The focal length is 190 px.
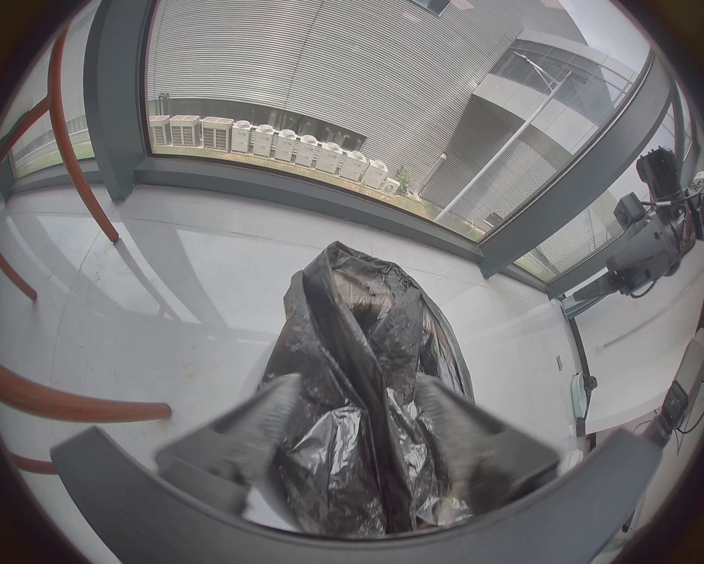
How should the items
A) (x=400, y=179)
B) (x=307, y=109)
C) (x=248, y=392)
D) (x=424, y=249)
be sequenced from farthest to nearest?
(x=424, y=249), (x=400, y=179), (x=307, y=109), (x=248, y=392)

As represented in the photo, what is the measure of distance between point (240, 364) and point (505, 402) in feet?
2.823

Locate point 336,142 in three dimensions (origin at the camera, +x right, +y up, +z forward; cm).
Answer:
(-4.1, 38.1, 45.0)

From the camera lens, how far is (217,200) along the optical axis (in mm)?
443

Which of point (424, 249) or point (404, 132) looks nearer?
point (404, 132)

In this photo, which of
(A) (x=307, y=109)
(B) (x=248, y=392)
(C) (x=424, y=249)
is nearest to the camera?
(B) (x=248, y=392)

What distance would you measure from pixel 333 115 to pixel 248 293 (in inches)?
18.78

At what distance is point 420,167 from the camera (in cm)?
52.6

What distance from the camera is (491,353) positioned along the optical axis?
0.602 m

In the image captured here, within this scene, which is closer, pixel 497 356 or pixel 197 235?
pixel 197 235

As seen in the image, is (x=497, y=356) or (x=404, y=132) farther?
(x=497, y=356)

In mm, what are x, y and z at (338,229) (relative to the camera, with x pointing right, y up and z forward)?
(-38, 159, 571)

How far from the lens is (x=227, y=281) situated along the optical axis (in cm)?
36.4

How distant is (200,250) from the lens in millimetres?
365

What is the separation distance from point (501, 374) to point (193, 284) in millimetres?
1000

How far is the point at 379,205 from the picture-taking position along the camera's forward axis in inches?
24.99

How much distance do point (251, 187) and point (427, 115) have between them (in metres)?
0.523

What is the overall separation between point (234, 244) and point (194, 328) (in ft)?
0.692

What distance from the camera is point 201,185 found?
420 mm

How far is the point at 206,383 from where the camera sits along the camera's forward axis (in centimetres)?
26.1

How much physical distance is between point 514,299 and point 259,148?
141.2 cm

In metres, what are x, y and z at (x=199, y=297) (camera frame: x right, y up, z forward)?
(-0.307, -0.032, 0.322)

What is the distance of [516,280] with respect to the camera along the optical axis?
42.57 inches
